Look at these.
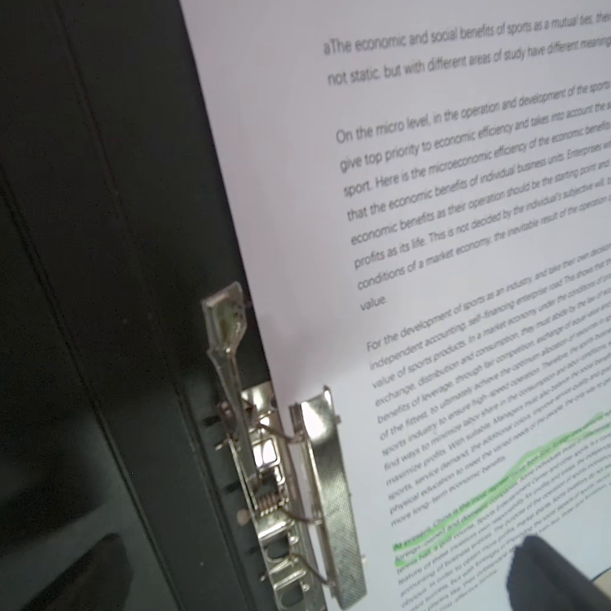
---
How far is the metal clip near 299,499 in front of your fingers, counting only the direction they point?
approximately 0.027 meters
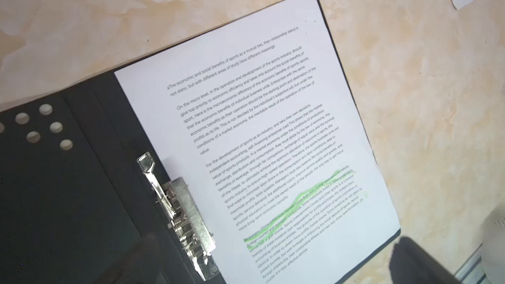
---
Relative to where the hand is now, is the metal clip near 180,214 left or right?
left
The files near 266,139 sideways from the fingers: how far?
left 0.006 meters
